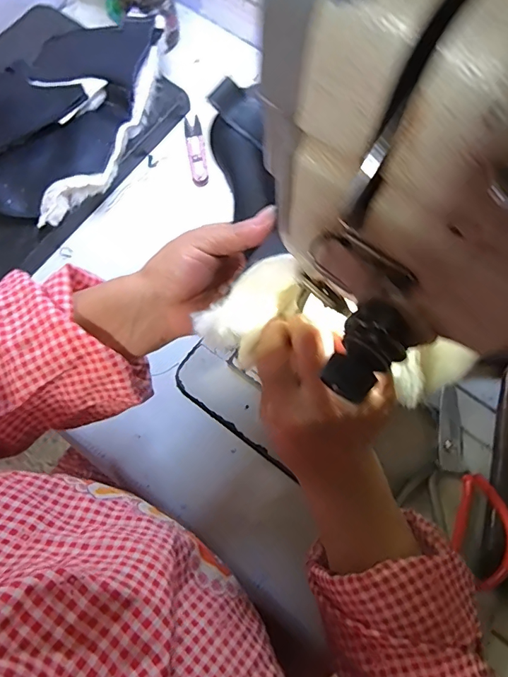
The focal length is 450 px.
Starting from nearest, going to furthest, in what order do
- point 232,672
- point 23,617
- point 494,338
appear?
point 494,338 < point 23,617 < point 232,672

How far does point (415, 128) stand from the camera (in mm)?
90

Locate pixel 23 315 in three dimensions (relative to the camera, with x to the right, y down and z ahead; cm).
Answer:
(-15.3, -1.5, 30.6)

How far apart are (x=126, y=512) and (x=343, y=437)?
0.139m

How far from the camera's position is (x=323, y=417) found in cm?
24.4

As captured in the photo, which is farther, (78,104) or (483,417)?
(78,104)

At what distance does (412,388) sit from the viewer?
1.035 ft

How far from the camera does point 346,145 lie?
0.105 metres

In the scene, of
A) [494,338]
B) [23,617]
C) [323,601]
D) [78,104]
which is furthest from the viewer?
[78,104]

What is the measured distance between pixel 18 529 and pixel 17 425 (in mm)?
101

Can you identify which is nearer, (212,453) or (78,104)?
(212,453)

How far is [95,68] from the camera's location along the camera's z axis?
1.731 feet

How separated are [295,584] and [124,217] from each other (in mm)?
446

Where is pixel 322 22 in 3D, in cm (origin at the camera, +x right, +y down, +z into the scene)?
(1.3, -6.0, 8.7)

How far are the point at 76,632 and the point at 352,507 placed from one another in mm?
164

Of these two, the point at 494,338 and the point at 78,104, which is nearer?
the point at 494,338

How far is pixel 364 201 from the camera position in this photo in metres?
0.121

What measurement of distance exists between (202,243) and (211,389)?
8.29 inches

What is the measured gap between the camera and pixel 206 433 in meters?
0.464

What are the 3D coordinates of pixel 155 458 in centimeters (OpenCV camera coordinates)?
(-10.1, 12.2, 46.2)

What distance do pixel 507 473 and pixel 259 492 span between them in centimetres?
24.2

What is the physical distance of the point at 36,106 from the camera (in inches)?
20.86

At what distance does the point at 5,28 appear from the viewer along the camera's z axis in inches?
23.56
